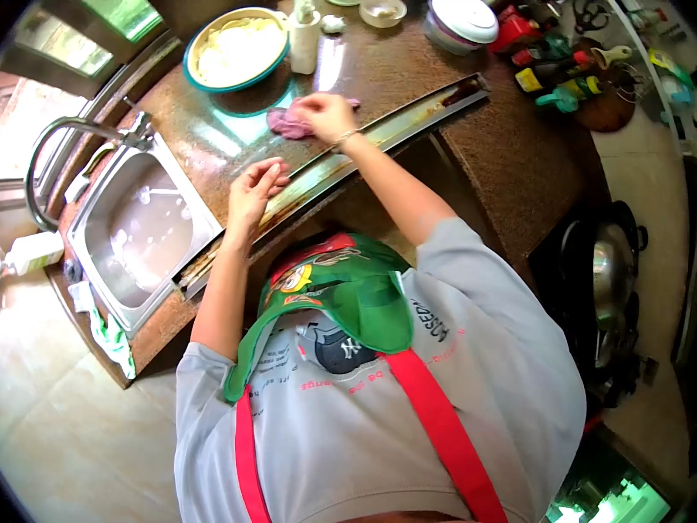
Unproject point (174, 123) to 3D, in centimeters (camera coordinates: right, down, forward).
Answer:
(-39.7, -31.3, 44.9)

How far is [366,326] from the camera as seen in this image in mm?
249

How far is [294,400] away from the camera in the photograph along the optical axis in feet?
0.609

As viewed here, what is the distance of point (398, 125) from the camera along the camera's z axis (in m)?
0.525

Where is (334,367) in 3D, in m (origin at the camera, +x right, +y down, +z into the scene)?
(-0.013, 0.092, 0.220)

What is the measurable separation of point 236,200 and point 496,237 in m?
0.602

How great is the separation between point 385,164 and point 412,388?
28.8cm

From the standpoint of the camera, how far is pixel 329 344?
26.0 centimetres

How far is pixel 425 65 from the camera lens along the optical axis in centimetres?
49.8

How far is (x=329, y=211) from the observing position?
1145mm

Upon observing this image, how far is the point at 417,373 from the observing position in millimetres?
183

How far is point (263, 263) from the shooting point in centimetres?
99.0

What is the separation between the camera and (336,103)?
370mm

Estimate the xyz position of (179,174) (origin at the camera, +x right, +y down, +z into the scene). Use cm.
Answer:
(-37.6, -19.4, 48.4)
